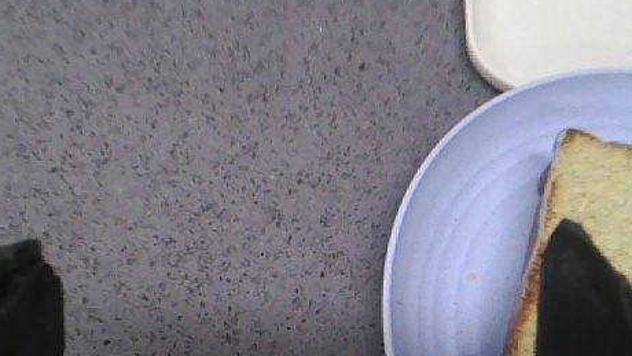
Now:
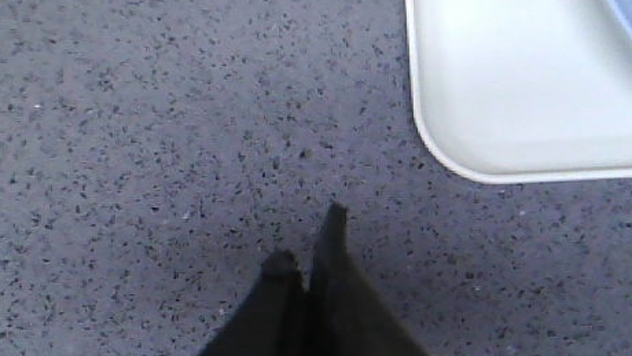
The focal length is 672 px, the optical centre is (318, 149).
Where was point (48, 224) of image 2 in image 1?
[120, 86]
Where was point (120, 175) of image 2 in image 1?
[194, 57]
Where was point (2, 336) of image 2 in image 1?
[56, 168]
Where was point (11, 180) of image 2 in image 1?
[92, 48]
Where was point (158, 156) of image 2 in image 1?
[232, 47]
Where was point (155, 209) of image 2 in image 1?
[224, 87]
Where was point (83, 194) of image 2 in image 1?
[157, 67]
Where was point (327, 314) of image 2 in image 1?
on the gripper
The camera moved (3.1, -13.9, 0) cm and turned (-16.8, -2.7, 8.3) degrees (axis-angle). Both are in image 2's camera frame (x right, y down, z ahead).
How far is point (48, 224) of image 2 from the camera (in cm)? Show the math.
In image 1: (120, 86)
Lens distortion: small
Corrected for the turn = (120, 86) rotated by (16.8, 2.7, -8.3) degrees = (120, -92)
Shift in y = -92 - 224 = -316 px
Pixels from centre = -92 - 149 = -241 px
Depth = (focal length * move down - pixels from centre * move ahead) / shift = (672 * (-13.9) - (-241) * 0) / (-316) = (-9340.8 - 0) / (-316) = -9340.8 / (-316) = 29.6 cm
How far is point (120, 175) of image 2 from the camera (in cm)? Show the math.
In image 1: (194, 57)
Lens distortion: small
Corrected for the turn = (194, 57) rotated by (16.8, 2.7, -8.3) degrees = (190, -137)
Shift in y = -137 - 175 = -312 px
Pixels from centre = -137 - 149 = -286 px
Depth = (focal length * move down - pixels from centre * move ahead) / shift = (672 * (-13.9) - (-286) * 0) / (-312) = (-9340.8 - 0) / (-312) = -9340.8 / (-312) = 29.9 cm
